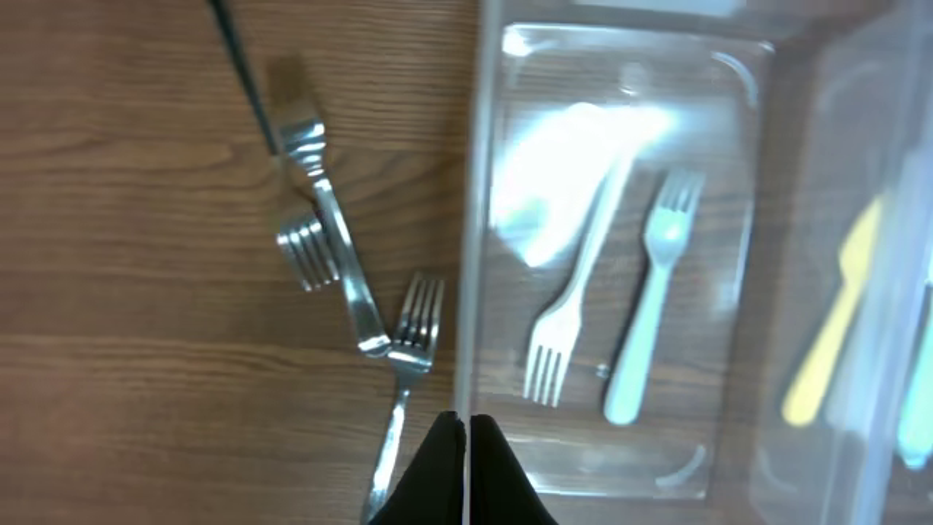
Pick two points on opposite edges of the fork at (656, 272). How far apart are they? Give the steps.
True size ~ 16.6 cm
Edges: (615, 424), (684, 169)
Size in the image = sqrt((684 - 615)**2 + (424 - 169)**2) = 264 px
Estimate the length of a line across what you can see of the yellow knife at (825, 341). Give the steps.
True size ~ 15.2 cm
Edges: (795, 424), (879, 197)
Size in the image = sqrt((879 - 795)**2 + (424 - 197)**2) = 242 px
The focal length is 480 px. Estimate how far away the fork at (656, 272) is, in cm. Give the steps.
Distance from the camera = focal length * true size / size in the image = 480 * 16.6 / 264 = 30.2 cm
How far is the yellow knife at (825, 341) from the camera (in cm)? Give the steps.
Distance from the camera = focal length * true size / size in the image = 480 * 15.2 / 242 = 30.1 cm
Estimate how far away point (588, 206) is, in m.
0.29
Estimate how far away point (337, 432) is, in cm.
30.7
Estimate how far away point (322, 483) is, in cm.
31.2
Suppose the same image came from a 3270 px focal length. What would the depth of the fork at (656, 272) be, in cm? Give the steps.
Distance from the camera = focal length * true size / size in the image = 3270 * 16.6 / 264 = 205.6 cm
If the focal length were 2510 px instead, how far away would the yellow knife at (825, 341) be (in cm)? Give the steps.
Distance from the camera = focal length * true size / size in the image = 2510 * 15.2 / 242 = 157.7 cm
